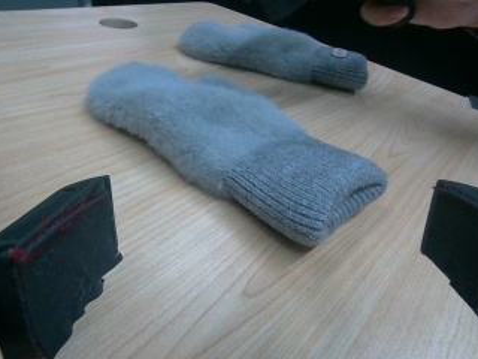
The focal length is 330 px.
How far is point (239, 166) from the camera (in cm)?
18.8
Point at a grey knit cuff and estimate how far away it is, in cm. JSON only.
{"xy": [303, 183], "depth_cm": 16.9}
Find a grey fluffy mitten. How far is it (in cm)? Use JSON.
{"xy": [233, 145], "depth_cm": 20.2}
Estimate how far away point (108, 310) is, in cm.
13.3
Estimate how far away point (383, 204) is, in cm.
21.7
